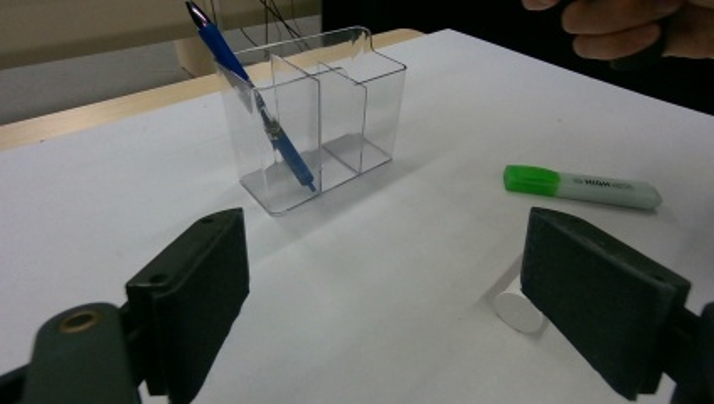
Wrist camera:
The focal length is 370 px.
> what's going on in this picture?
a dark two-jawed gripper is open over a white tabletop with a clear holder containing a blue pen, a green-capped highlighter, a white cylindrical object partly behind one jaw, and someone's hand at the top right.
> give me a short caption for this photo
gripper over a table with stationery
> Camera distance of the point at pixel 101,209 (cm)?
Somewhere near 26.8 cm.
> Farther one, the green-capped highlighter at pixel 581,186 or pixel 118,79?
Pixel 118,79.
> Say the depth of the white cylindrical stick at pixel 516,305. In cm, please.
20.4 cm from the camera.
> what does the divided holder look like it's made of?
it looks like clear plastic.
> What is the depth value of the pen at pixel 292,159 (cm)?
Estimated at 24.9 cm.
